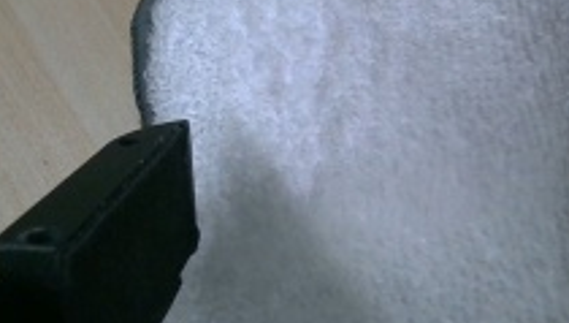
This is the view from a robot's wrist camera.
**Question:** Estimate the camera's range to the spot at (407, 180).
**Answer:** Looks like 115 mm.

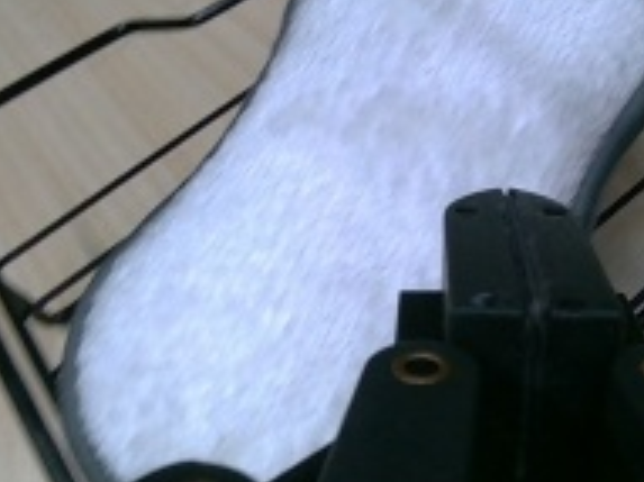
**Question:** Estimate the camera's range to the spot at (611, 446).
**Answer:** Looks like 67 mm.

